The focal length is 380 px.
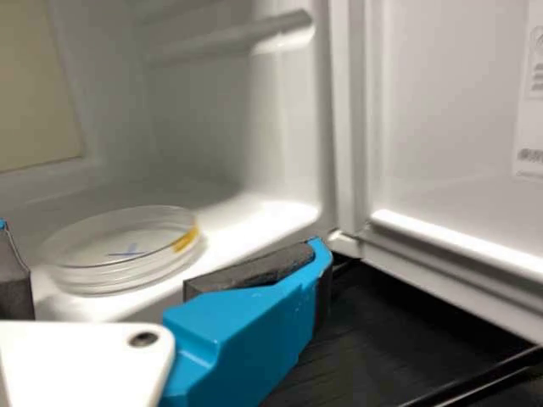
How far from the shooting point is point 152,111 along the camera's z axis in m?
0.46

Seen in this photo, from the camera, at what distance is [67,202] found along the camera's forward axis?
0.40 metres

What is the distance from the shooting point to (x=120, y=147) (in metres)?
0.46

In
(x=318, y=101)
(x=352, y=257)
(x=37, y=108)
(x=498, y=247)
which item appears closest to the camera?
(x=498, y=247)

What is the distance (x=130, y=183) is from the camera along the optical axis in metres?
0.46

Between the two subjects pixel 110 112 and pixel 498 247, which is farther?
pixel 110 112

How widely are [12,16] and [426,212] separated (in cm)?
40.9

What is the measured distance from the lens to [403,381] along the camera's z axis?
0.22 metres

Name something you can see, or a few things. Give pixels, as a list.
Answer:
- clear petri dish (122, 246)

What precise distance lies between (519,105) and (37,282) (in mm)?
277

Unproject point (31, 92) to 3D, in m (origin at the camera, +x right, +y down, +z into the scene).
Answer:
(-0.239, -0.109, 0.387)

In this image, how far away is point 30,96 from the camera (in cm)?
38.6

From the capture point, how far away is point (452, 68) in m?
0.19

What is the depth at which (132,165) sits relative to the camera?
467 millimetres

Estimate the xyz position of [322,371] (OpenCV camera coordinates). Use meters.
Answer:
(0.034, 0.106, 0.238)

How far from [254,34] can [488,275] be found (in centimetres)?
22.9

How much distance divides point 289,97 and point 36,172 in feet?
0.95

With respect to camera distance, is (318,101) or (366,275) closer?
(318,101)
